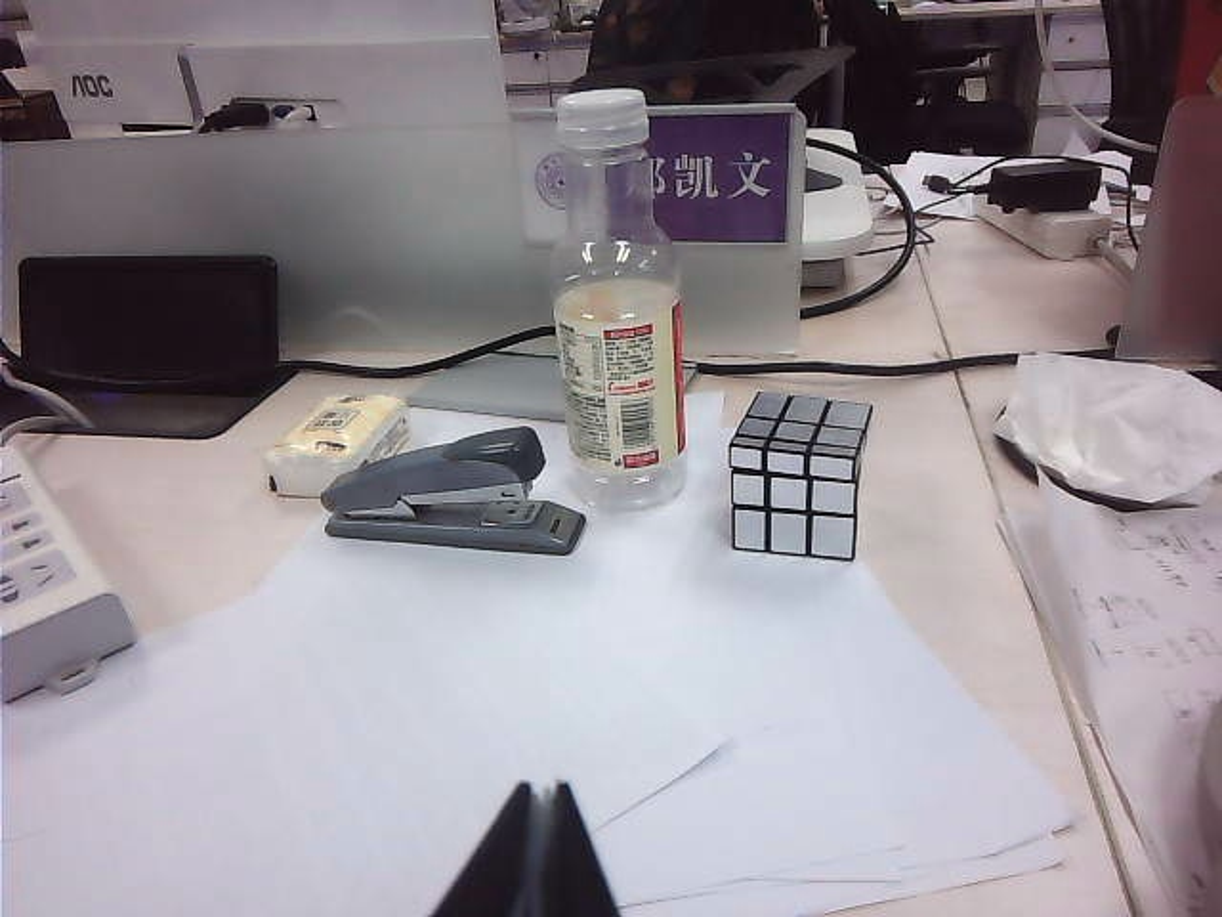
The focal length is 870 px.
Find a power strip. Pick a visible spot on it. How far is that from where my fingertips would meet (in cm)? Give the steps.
Where the fingertips would meet: pixel (541, 793), depth ≈ 9.6 cm
Power strip: pixel (1062, 237), depth ≈ 75.1 cm
Forward = object depth − fingertip depth = 75.1 − 9.6 = 65.5 cm
Right of the fingertips ≈ 38.7 cm
Down from the fingertips ≈ -22.4 cm
Distance = √(forward² + right² + down²) = √(65.5² + 38.7² + (-22.4)²) = 79.3 cm
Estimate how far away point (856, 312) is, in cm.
68.2
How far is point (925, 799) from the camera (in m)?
0.292
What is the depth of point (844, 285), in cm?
72.9
